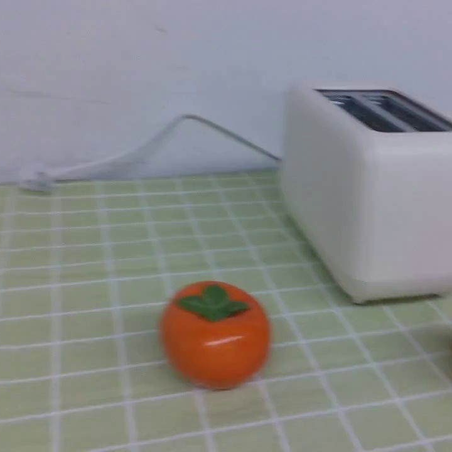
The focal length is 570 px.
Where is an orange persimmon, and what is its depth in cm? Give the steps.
Position in the image: (215, 333)
Opposite edges: (168, 303), (262, 365)
Span in the image = sqrt((262 - 168)^2 + (365 - 303)^2) = 113 px
Actual span: about 8.0 cm
Depth = focal length * actual span / span in the image = 570 * 8.0 / 113 = 40.4 cm
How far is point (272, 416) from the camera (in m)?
0.39
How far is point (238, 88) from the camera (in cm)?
76.9
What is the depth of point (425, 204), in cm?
48.9
